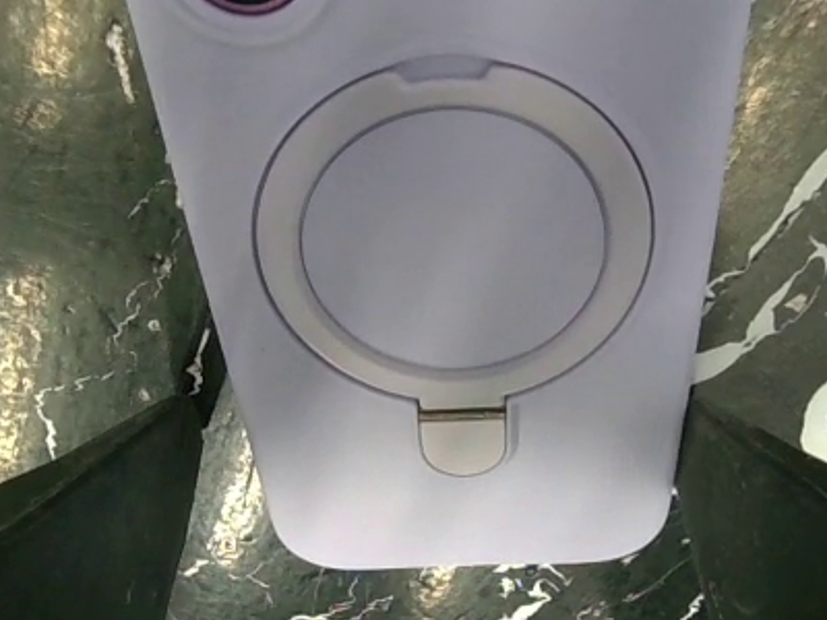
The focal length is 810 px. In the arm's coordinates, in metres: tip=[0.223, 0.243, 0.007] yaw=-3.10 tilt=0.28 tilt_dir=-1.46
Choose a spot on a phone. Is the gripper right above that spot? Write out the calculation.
Phone: at (441, 34)
Spot straight below the gripper: (432, 415)
Gap right in the picture ≈ 0.002 m
Gap up in the picture ≈ 0.073 m
Picture right, in the arm's axes = (cos(yaw), sin(yaw)) = (cos(-3.10), sin(-3.10)) = (-0.999, -0.042)
Picture up, in the arm's axes = (-sin(yaw), cos(yaw)) = (0.042, -0.999)
Move = gap right × picture right + gap up × picture up = 0.002 × (-0.999, -0.042) + 0.073 × (0.042, -0.999) = (0.001, -0.073) m
Goal = tip + move = (0.223, 0.243) + (0.001, -0.073) = (0.224, 0.170) m
Length of the move = √(0.001² + (-0.073)²) = 0.073 m
Lined up (within 0.02 m)? 0.073 ≥ 0.02, so no
